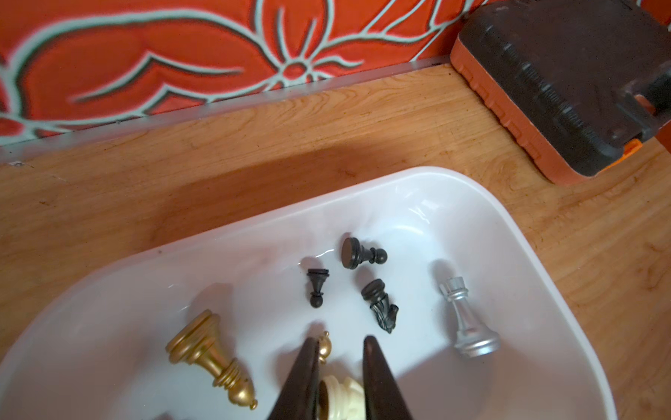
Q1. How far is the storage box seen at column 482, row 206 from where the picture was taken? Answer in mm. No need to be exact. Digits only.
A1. 157

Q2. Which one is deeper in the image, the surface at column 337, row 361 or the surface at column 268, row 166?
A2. surface at column 268, row 166

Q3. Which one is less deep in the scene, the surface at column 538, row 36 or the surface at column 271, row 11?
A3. surface at column 271, row 11

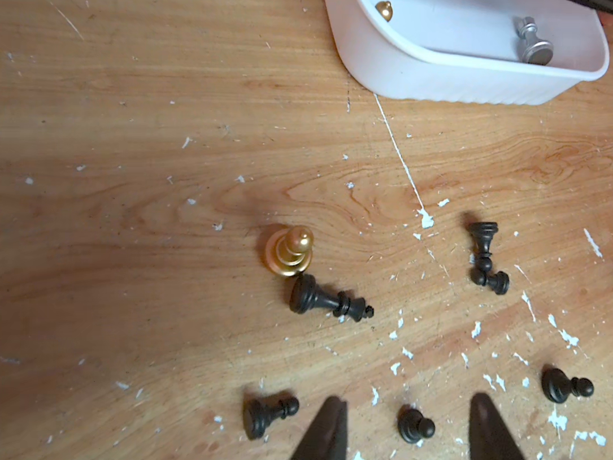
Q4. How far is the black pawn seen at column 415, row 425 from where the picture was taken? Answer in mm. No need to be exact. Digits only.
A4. 203

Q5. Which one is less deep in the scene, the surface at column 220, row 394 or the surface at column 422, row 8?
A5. surface at column 220, row 394

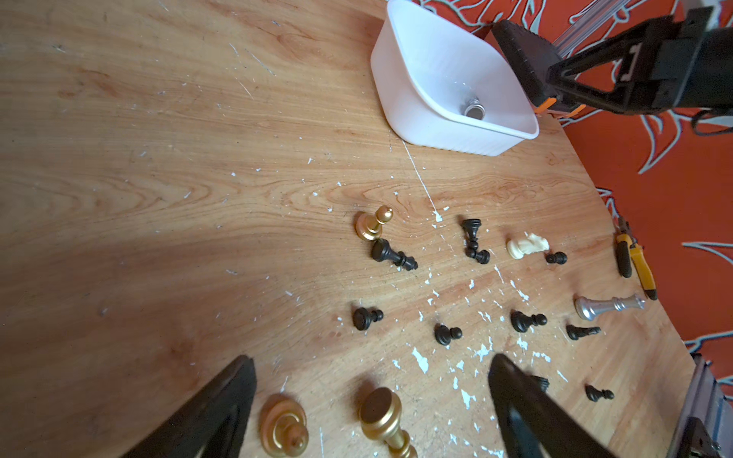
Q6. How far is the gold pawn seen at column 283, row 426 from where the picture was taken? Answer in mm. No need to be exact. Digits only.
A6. 140

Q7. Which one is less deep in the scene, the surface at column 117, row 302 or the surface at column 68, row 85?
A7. surface at column 117, row 302

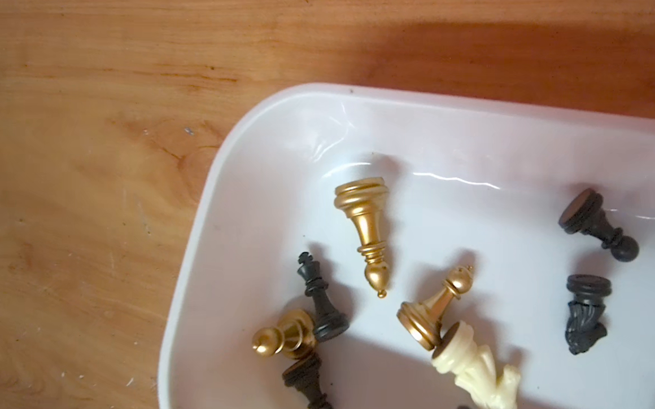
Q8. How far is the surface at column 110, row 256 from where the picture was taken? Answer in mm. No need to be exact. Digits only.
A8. 309

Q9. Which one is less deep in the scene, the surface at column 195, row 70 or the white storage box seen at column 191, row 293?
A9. white storage box seen at column 191, row 293

